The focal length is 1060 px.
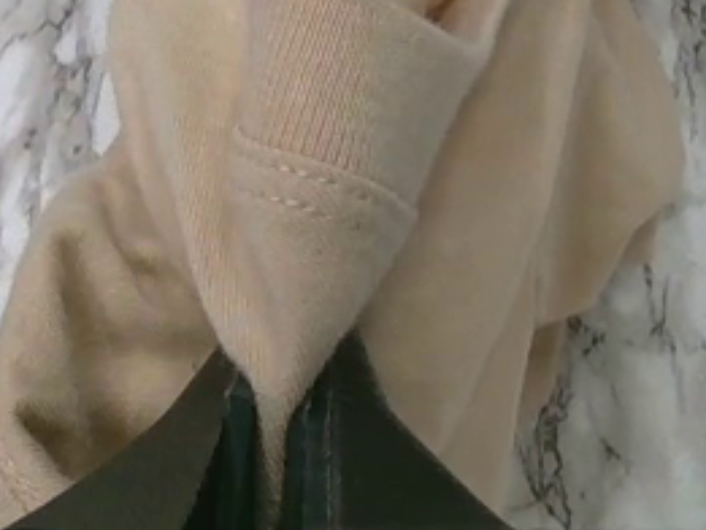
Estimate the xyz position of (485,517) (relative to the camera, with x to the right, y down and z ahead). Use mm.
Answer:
(10, 19, 82)

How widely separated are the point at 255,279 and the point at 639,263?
0.808 ft

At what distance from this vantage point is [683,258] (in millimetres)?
339

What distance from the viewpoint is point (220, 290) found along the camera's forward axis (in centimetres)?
12.0

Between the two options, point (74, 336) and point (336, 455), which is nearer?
point (336, 455)

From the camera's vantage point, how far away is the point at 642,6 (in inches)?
14.27

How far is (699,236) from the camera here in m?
0.339

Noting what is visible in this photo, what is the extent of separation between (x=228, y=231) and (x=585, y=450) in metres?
0.236

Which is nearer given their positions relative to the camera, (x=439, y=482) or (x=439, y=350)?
(x=439, y=482)

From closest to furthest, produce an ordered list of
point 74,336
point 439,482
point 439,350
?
point 439,482 < point 74,336 < point 439,350

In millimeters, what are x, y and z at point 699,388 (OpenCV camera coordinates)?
(106, 38, 329)

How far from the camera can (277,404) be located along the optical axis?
0.361 ft

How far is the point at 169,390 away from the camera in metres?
0.144

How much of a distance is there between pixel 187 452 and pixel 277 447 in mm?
10

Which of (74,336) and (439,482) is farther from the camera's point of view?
(74,336)

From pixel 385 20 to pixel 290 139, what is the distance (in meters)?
0.016

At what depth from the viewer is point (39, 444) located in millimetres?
134

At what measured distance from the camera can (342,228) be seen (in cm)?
11.5

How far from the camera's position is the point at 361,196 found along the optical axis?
4.53 inches

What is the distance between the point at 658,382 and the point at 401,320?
19.8 cm

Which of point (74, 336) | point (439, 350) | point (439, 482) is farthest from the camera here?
point (439, 350)

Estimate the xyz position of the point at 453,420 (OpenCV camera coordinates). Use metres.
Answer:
(0.016, 0.025, 0.171)
